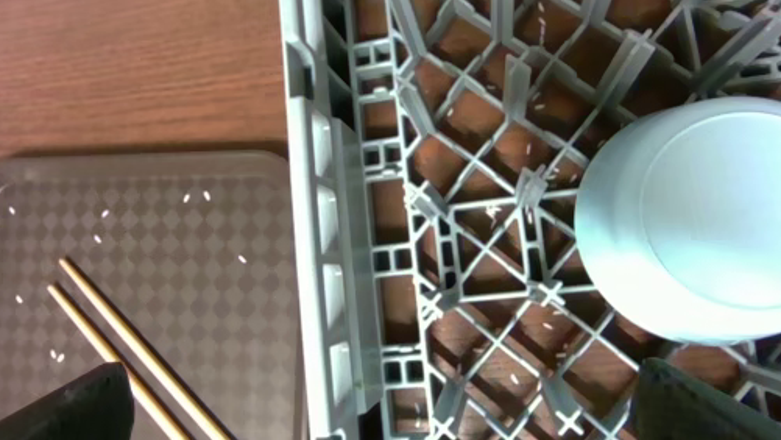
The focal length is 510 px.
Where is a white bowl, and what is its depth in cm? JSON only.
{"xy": [727, 219], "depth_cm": 20.2}
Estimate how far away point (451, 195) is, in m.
0.308
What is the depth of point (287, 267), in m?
0.339
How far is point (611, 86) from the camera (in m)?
0.262
